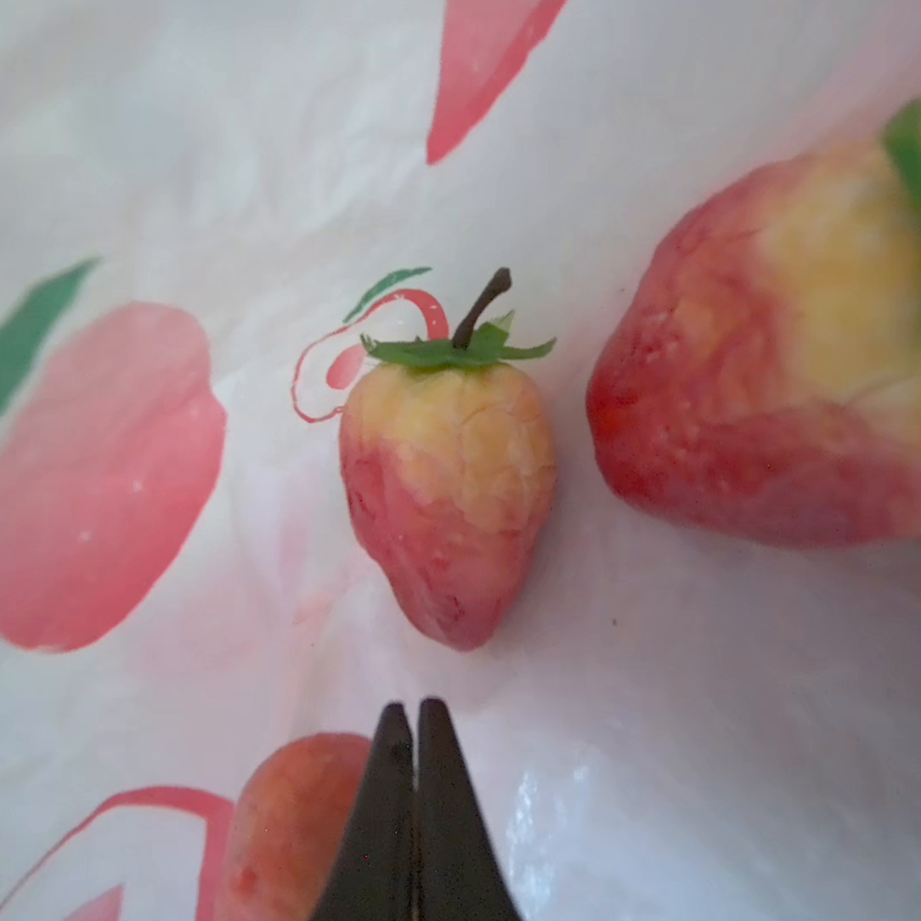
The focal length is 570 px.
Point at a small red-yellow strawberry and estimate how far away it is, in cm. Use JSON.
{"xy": [446, 475], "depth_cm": 11.6}
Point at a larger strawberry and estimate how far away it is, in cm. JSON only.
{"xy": [818, 352], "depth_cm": 7.3}
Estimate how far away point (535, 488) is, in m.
0.124
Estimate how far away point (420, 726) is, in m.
0.085
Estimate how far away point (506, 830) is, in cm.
14.1
